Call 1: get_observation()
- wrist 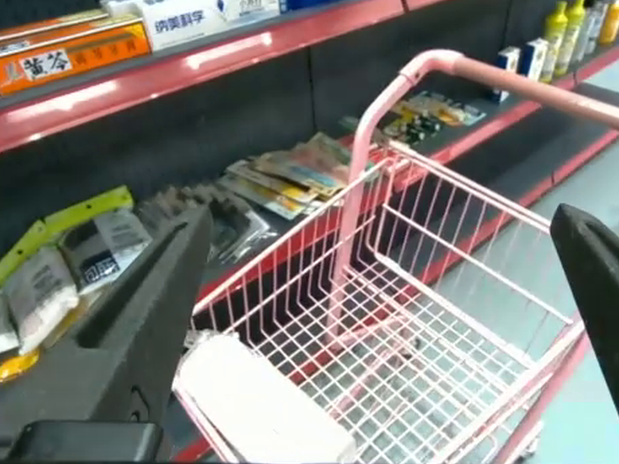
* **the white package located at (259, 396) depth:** 421mm.
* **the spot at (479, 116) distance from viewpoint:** 1191mm.
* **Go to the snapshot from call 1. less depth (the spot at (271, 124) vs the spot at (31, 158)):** The spot at (31, 158).
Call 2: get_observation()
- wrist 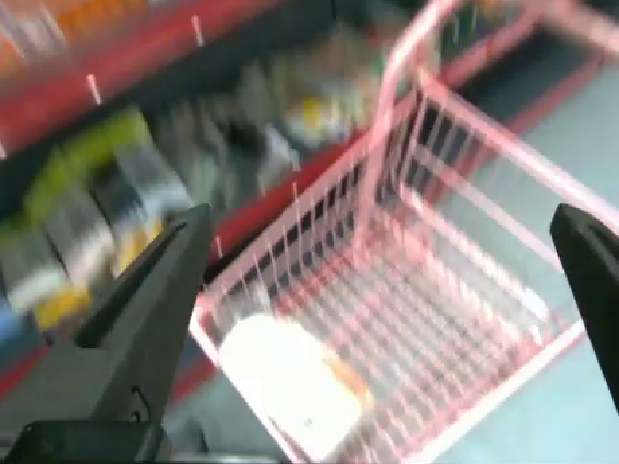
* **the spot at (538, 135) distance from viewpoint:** 1390mm.
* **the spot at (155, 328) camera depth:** 91mm.
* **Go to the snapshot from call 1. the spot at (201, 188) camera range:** 1032mm.
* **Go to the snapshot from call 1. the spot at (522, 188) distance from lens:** 1459mm.
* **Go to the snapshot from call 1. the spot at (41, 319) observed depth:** 810mm.
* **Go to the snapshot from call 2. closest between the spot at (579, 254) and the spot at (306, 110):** The spot at (579, 254).
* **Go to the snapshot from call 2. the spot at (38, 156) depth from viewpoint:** 909mm.
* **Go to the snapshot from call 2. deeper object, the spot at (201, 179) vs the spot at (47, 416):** The spot at (201, 179).
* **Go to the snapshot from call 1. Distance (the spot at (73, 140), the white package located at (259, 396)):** 688mm.
